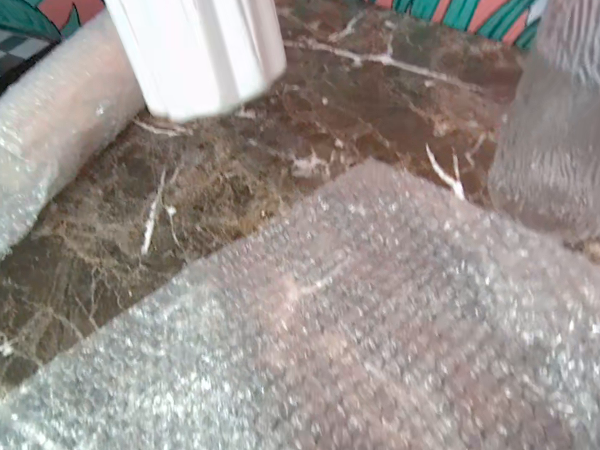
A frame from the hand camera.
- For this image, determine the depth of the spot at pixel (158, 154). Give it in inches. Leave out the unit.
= 15.6
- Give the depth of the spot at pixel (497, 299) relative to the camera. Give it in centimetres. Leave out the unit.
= 28.4
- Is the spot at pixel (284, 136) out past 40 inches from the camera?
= No.
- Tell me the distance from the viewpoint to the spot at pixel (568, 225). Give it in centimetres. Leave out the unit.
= 30.9
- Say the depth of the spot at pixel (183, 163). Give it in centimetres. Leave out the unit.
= 38.6
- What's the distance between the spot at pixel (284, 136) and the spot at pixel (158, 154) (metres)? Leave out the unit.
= 0.107
